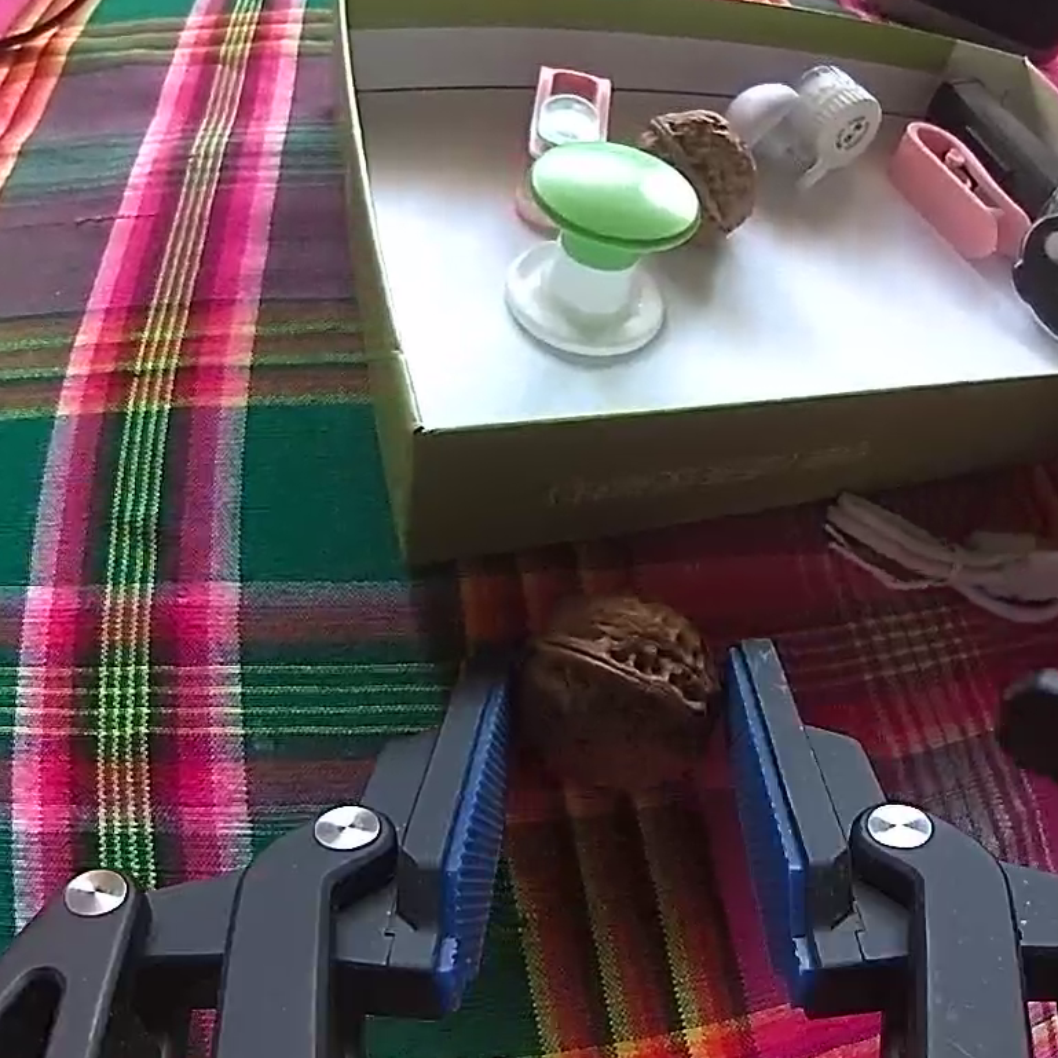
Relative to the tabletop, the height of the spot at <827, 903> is 5.0 cm.
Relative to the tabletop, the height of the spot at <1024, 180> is 2.3 cm.
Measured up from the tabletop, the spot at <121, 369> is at 0.0 cm.
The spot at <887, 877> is 5.2 cm above the tabletop.
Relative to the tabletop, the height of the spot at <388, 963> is 4.3 cm.
